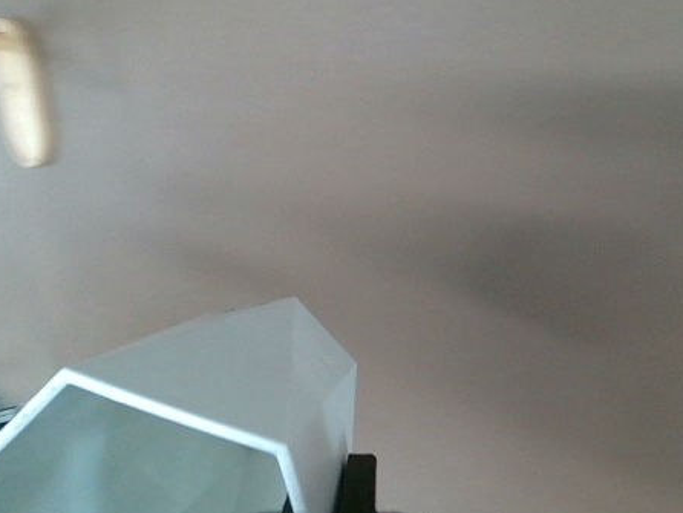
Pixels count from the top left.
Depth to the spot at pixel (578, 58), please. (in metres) 0.364 metres
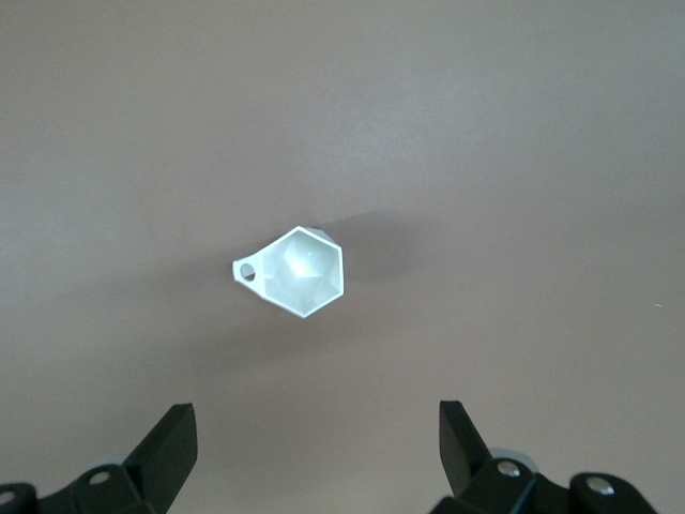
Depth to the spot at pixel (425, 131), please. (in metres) 0.461 metres
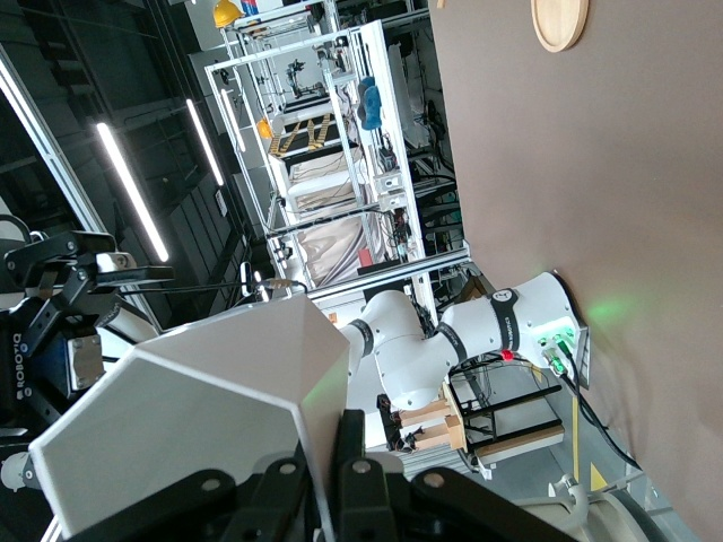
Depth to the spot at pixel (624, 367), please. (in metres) 0.749 metres
